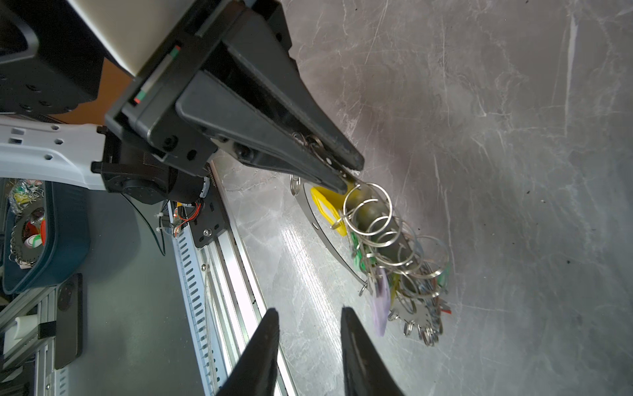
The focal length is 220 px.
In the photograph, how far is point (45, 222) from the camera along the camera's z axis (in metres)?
0.482

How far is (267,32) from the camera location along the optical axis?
3.81 inches

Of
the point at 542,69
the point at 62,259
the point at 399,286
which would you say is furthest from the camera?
the point at 62,259

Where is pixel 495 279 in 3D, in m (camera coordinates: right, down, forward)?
(0.181, 0.080, 0.215)

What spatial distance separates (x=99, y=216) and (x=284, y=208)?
48.1 centimetres

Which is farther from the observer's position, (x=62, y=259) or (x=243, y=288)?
(x=62, y=259)

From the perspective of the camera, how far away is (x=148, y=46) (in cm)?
9.4

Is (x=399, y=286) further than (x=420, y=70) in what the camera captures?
No

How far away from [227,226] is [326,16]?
371 mm

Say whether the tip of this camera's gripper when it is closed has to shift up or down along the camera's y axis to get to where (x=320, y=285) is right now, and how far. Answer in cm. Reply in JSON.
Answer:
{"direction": "down", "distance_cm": 6.0}

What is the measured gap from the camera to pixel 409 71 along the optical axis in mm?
298

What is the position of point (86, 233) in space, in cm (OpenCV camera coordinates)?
(-49.9, 8.9, 49.9)

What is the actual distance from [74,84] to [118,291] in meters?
0.433

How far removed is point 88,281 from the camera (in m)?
0.469

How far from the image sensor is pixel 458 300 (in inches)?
8.78

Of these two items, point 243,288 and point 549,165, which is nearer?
point 549,165

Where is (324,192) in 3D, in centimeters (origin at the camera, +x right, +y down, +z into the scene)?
(0.8, 0.0, 11.4)

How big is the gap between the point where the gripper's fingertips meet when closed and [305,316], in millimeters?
208

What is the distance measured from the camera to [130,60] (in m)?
0.092

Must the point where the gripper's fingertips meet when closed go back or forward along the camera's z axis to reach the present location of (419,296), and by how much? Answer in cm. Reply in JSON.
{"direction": "forward", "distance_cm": 2.0}

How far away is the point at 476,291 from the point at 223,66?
0.908 feet

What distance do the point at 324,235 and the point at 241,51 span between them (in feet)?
0.759

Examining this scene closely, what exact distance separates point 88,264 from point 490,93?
2.523 feet

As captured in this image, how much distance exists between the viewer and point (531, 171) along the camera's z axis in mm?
223

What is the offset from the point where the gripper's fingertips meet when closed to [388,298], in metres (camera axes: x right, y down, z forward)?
(0.043, 0.002, 0.023)

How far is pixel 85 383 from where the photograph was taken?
1.325 ft

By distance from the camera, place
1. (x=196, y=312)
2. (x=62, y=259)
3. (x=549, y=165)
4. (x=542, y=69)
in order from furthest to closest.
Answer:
(x=62, y=259) → (x=196, y=312) → (x=542, y=69) → (x=549, y=165)
